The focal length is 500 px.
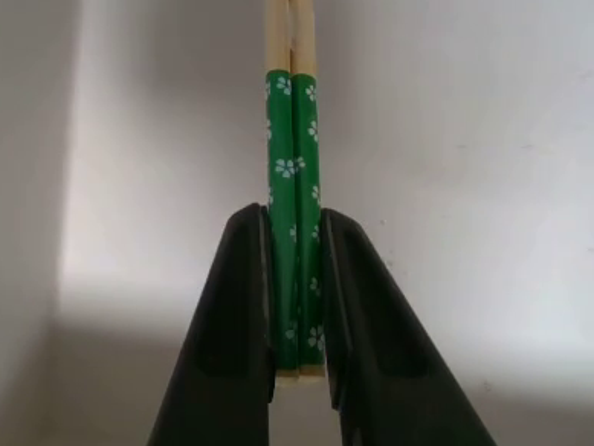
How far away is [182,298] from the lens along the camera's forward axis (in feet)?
0.744

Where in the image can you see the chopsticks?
[292, 118]

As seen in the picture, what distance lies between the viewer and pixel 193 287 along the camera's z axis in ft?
0.737

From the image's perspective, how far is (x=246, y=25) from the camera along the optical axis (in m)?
0.184

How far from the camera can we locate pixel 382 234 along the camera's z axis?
211 mm

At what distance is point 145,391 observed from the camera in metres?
0.239

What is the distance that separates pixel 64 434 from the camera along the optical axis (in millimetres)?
236
